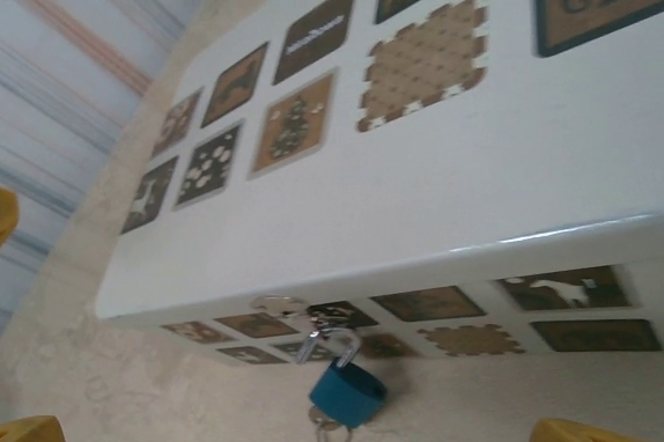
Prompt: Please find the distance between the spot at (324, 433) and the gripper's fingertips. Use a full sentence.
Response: Measured at the fingertips, my distance to the spot at (324, 433) is 4.6 inches.

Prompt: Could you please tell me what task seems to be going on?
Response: Unlocking a box

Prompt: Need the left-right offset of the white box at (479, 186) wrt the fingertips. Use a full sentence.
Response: Laterally, the white box at (479, 186) lies away from the gripper tips by 1.6 inches right.

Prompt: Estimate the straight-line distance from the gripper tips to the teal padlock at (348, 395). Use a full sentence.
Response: Right now, the teal padlock at (348, 395) is 3.3 inches from the gripper tips.

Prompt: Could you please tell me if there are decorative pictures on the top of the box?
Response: Yes, the top of the box has decorative pictures on it.

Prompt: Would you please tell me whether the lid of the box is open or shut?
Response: The lid of the box is shut.

